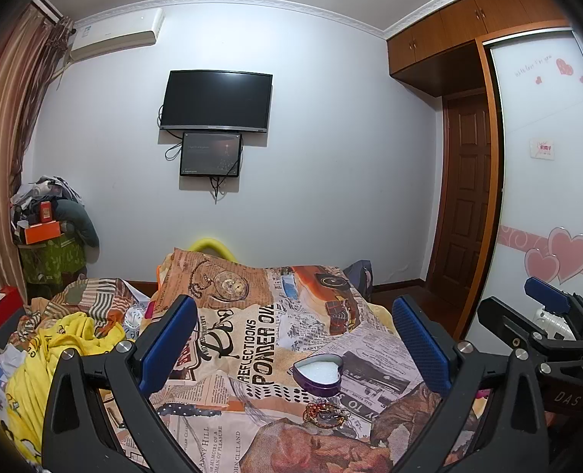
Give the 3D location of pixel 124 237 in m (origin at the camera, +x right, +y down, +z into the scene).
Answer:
(-1.200, 0.015, 1.384)

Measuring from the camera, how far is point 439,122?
1.85 m

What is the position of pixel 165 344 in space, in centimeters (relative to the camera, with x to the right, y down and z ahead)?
(-5.1, 4.4, 7.8)

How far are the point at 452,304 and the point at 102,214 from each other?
9.977ft

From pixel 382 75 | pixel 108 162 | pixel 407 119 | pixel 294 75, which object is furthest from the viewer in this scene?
pixel 407 119

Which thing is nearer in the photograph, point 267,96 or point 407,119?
point 267,96

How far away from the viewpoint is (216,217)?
1.55 metres

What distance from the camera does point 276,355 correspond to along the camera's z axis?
1.489 feet

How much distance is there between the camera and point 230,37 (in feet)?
4.08

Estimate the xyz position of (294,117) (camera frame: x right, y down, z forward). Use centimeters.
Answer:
(1.8, -85.1, 153.4)

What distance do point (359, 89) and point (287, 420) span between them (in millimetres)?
2076

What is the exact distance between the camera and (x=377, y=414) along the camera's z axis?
0.29m

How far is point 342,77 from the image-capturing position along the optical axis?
1542 mm

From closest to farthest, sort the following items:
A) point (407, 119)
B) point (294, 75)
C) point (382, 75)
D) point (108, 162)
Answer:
point (108, 162) < point (294, 75) < point (382, 75) < point (407, 119)

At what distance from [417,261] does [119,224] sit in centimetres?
270.2

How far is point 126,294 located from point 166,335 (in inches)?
42.46

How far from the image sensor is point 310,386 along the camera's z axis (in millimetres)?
364

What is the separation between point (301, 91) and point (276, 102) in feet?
0.71

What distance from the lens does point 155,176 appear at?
136.5cm

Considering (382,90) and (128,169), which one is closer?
(128,169)

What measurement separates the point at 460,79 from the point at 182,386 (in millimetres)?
2468

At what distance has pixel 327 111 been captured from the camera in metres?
1.58

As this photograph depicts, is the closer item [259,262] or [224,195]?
[224,195]
